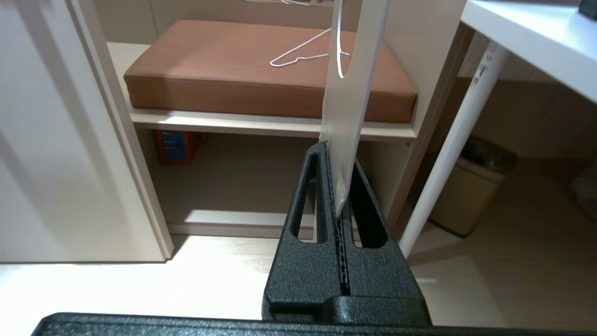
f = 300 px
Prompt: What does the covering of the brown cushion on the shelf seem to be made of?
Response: It seems to be made of leather or a leather-like material.

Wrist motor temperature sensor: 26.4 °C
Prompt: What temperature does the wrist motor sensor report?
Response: The wrist motor sensor reports 26.4 °C.

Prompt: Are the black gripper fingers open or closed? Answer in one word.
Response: Closed

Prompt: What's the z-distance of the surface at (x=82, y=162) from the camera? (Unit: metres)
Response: 0.64

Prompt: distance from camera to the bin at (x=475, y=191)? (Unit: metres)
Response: 0.92

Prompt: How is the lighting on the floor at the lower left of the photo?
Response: Very bright, nearly washed out.

